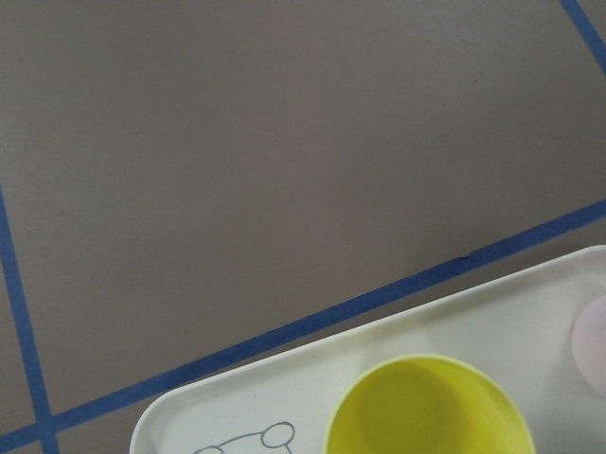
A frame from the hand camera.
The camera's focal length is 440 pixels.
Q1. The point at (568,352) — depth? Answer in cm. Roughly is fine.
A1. About 24 cm

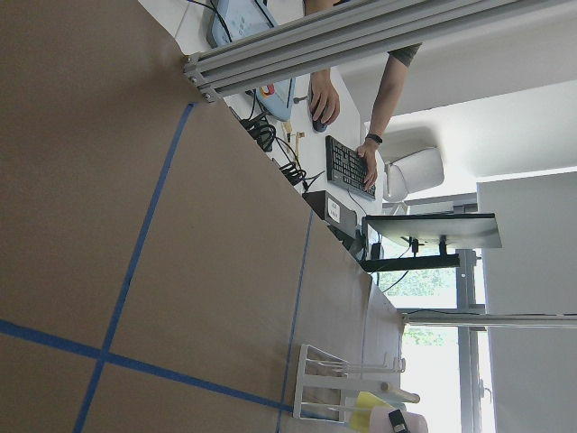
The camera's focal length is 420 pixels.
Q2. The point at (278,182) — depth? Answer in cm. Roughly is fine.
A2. About 79 cm

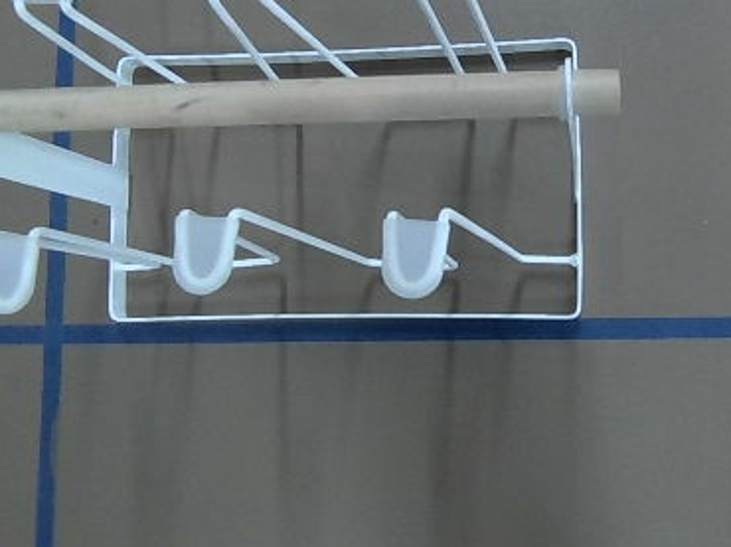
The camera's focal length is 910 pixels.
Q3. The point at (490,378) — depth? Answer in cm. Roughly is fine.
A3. About 43 cm

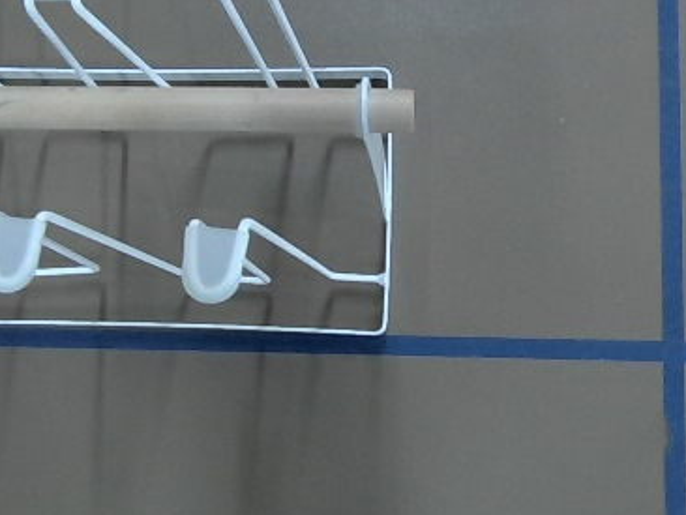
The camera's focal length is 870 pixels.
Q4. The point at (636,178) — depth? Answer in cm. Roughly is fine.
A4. About 42 cm

